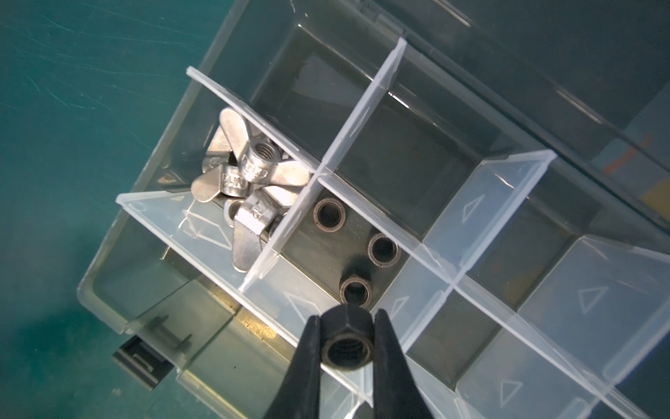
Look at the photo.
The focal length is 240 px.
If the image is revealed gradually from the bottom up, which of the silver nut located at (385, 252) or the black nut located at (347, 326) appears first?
the black nut
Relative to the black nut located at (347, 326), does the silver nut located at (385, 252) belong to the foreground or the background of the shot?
the background
